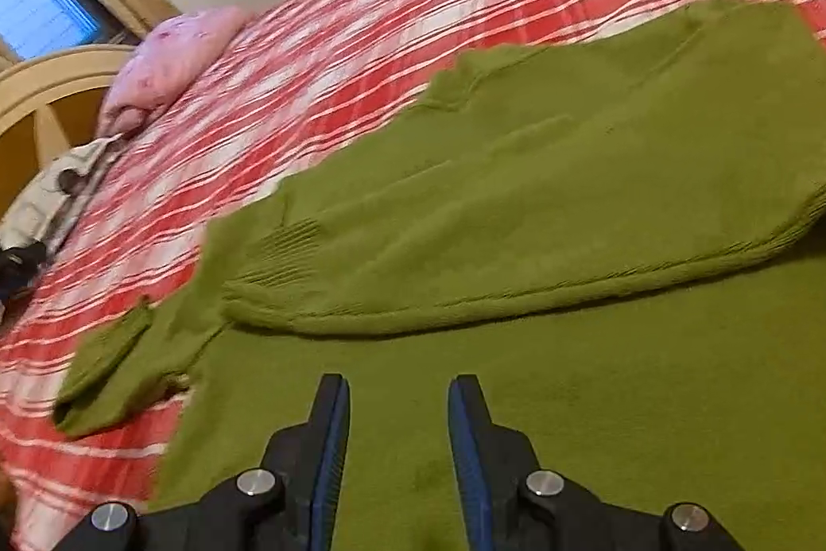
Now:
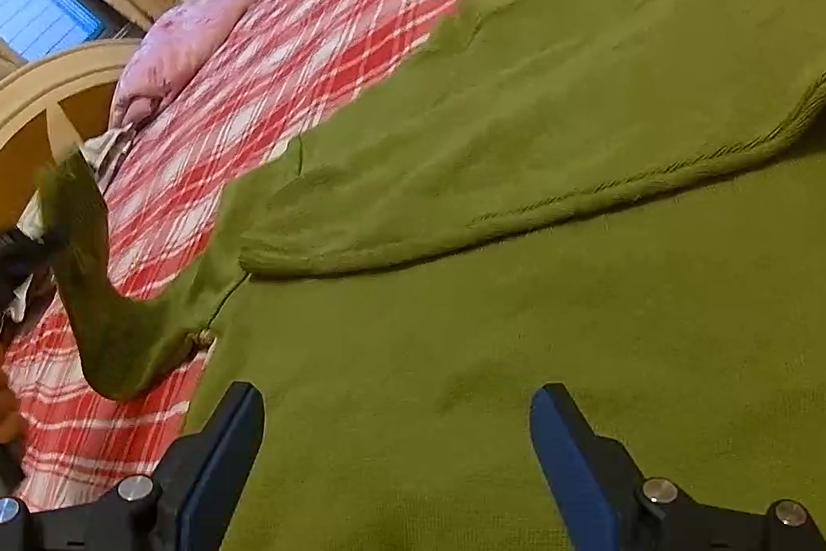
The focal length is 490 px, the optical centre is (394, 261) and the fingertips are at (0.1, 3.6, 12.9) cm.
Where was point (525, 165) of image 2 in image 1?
[512, 248]
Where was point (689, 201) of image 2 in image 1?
[676, 300]
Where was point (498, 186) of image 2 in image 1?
[483, 267]
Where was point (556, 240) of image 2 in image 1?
[539, 329]
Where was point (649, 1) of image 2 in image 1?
[653, 80]
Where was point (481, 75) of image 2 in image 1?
[475, 142]
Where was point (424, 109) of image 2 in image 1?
[413, 171]
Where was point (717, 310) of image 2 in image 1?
[692, 418]
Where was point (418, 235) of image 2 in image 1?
[400, 308]
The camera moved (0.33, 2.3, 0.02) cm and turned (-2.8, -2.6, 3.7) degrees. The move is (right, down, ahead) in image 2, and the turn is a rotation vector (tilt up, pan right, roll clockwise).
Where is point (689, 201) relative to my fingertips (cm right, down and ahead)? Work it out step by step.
In image 1: (676, 300)
Lens distortion: too large to triangulate
Depth ~ 15.8 cm
Right of the camera ~ 11.0 cm
Down from the camera ~ -2.2 cm
From the fingertips = (right, down, depth) - fingertips = (11.0, -2.2, 15.8) - (0.1, 3.6, 12.9) = (10.9, -5.8, 2.9) cm
Between the fingers? no
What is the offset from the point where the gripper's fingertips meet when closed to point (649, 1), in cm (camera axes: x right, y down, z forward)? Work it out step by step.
In image 1: (653, 80)
Lens distortion: too large to triangulate
Depth ~ 21.6 cm
Right of the camera ~ 14.1 cm
Down from the camera ~ -14.4 cm
From the fingertips = (right, down, depth) - fingertips = (14.1, -14.4, 21.6) - (0.1, 3.6, 12.9) = (14.0, -18.0, 8.7) cm
Between the fingers? no
